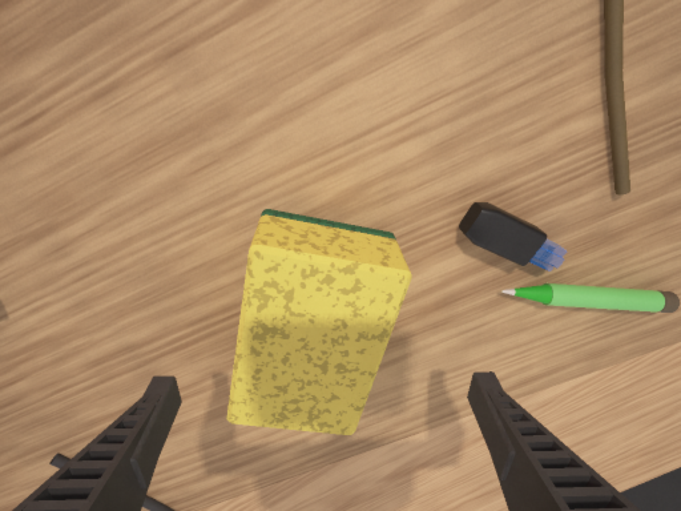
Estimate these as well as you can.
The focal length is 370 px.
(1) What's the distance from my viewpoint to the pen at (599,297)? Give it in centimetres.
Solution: 18.0 cm
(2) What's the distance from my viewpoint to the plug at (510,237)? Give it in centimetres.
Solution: 15.8 cm
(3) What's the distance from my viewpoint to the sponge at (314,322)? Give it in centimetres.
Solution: 14.3 cm
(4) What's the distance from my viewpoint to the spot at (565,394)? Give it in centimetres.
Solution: 22.7 cm
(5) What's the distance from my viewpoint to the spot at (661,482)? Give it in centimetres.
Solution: 140.3 cm
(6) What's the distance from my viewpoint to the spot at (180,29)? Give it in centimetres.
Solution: 12.8 cm
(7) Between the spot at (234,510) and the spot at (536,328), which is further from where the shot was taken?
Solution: the spot at (234,510)
